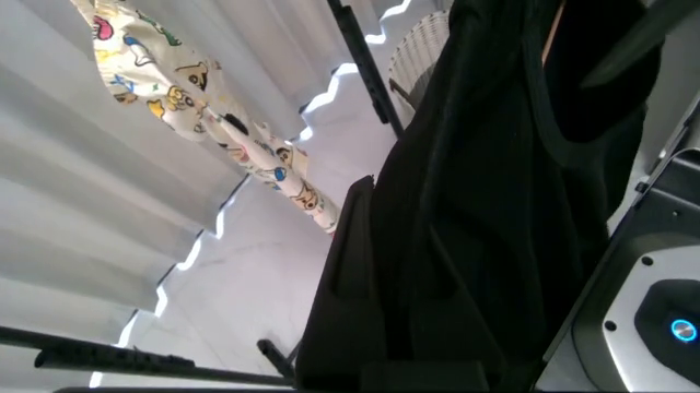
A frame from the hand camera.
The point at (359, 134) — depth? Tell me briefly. Maybe 145 cm.
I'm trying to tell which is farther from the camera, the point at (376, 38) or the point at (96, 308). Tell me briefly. The point at (376, 38) is the farther one.
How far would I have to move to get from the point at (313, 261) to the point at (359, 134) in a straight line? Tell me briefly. Close to 55 cm.
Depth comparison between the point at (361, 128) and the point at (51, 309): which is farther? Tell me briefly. That would be the point at (361, 128).
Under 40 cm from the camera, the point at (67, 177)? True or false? false
